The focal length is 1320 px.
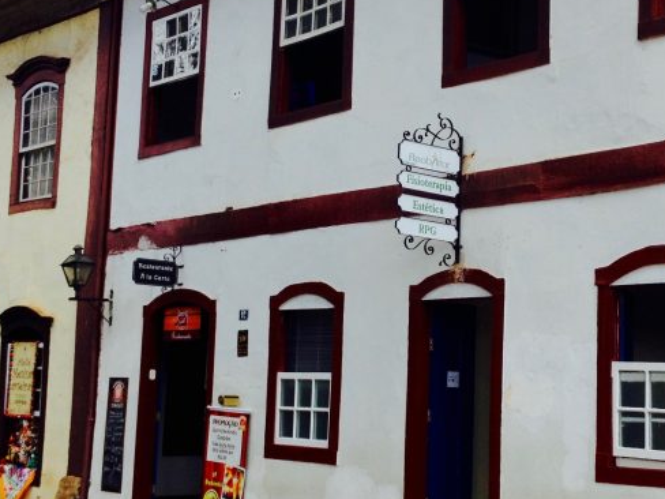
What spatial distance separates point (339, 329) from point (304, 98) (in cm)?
270

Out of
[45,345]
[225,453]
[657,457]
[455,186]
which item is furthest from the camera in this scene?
[45,345]

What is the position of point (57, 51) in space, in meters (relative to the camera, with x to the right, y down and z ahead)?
(-3.28, -2.37, 15.93)

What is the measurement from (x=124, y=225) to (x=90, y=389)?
1.82 metres

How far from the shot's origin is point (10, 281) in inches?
640

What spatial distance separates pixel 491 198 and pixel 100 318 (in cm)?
602

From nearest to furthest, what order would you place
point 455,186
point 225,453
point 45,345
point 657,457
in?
point 657,457
point 455,186
point 225,453
point 45,345

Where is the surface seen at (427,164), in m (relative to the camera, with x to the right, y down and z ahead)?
(0.72, -0.65, 10.01)

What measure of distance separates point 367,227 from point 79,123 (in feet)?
17.5

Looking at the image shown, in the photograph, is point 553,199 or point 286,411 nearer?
point 553,199

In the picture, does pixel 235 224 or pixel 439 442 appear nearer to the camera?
pixel 439 442

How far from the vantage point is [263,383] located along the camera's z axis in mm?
12269

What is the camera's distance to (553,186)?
9.62 meters

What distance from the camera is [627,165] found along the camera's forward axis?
29.8 feet

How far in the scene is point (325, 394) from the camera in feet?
38.4

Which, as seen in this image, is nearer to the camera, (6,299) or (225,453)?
(225,453)

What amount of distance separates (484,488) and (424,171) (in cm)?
289

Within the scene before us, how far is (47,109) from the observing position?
52.7ft

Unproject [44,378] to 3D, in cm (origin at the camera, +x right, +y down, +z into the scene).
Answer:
(-332, 148, 1546)

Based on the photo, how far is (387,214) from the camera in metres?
11.1

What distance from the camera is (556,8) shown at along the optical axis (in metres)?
9.76

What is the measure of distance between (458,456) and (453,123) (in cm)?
277

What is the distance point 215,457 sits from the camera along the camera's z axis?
498 inches
